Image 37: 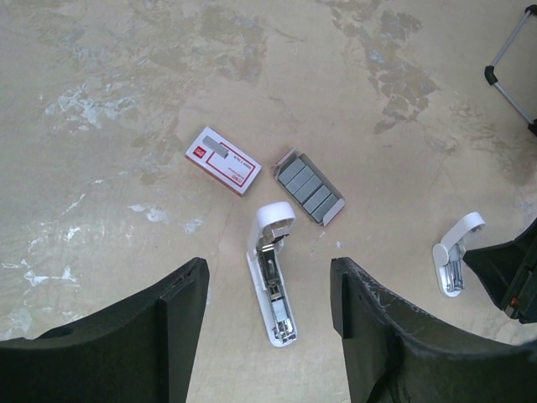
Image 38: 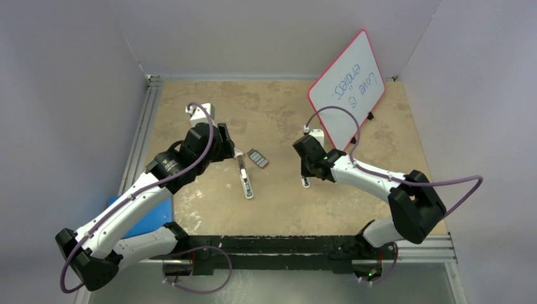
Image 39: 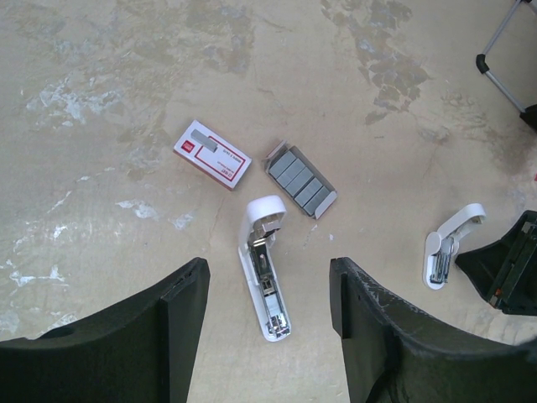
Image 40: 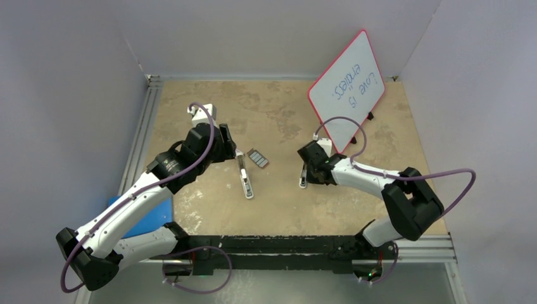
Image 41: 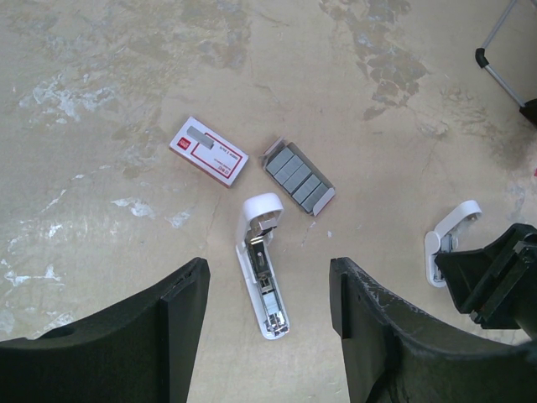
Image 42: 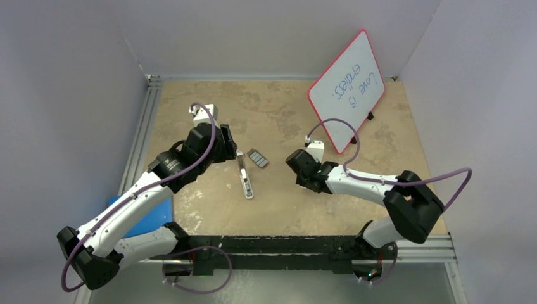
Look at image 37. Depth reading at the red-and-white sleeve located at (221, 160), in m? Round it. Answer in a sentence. The red-and-white sleeve located at (221, 160) sits 0.36 meters from the camera.
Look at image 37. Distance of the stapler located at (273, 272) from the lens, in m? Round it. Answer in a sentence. The camera is separated from the stapler located at (273, 272) by 0.34 meters.
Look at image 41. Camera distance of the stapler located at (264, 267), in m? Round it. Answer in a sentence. From where the picture was taken, the stapler located at (264, 267) is about 0.34 meters away.
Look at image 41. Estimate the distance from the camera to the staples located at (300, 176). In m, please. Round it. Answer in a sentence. Seen from the camera, the staples located at (300, 176) lie at a depth of 0.38 meters.
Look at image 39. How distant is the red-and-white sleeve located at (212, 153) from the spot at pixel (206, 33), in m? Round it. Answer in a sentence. The 3D distance between the spot at pixel (206, 33) and the red-and-white sleeve located at (212, 153) comes to 0.13 meters.
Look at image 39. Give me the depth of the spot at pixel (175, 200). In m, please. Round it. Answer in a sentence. The camera's distance to the spot at pixel (175, 200) comes out to 0.36 meters.
